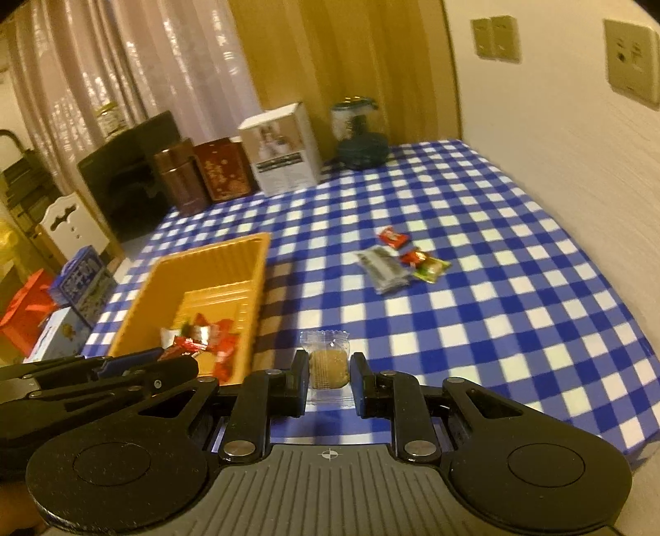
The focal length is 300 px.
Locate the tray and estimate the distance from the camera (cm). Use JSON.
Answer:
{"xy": [223, 256], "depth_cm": 46.5}

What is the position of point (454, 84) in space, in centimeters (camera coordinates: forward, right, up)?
(62.8, 32.5, 52.3)

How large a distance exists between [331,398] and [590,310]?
34.7 cm

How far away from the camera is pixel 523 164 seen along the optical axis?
0.468 m

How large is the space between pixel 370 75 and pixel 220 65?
3.550 ft

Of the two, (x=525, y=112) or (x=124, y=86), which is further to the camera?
(x=124, y=86)

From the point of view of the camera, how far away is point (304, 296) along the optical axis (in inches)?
16.61

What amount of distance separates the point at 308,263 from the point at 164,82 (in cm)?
157.8

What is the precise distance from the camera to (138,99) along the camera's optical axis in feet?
4.077

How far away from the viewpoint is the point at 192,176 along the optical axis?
0.696 meters

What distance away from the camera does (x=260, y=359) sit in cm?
35.5

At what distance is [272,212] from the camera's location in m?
0.640

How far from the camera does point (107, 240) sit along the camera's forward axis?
4.527 ft

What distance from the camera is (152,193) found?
885mm

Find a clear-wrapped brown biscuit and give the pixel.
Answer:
(328, 367)

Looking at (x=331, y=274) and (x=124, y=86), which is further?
(x=124, y=86)

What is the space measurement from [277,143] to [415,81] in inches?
15.33

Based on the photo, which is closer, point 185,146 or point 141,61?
point 185,146

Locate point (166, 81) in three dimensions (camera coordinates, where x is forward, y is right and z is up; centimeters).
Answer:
(123.8, -88.6, 111.4)
